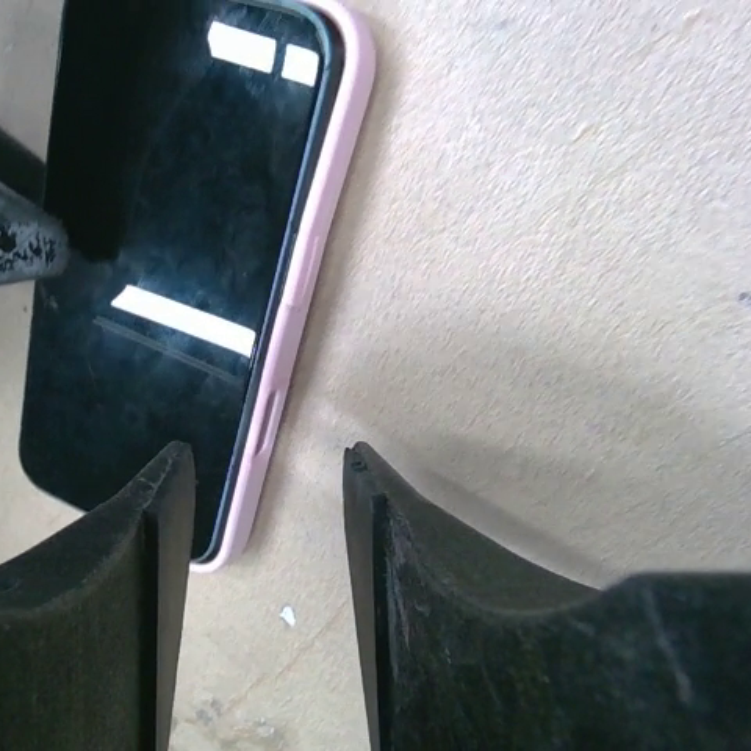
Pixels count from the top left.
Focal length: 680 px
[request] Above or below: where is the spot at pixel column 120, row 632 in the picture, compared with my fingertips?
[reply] The spot at pixel column 120, row 632 appears below the fingertips in the picture.
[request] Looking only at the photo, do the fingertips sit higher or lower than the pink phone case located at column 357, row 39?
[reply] The fingertips are lower in the photo.
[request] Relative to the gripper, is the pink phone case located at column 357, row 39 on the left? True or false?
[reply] False.
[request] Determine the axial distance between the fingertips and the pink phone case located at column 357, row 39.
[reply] Around 2.6 inches forward.
